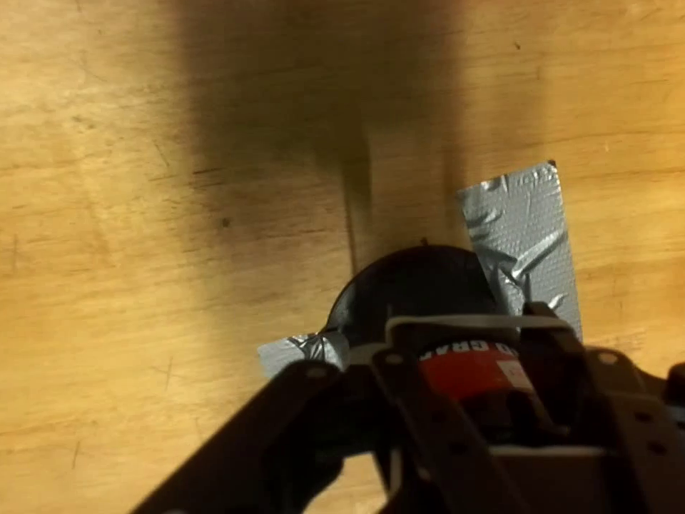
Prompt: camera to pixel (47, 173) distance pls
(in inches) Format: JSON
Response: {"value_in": 8.9}

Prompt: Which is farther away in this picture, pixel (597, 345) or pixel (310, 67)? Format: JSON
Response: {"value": "pixel (597, 345)"}

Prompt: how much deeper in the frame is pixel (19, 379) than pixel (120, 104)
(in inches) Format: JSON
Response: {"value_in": 1.7}

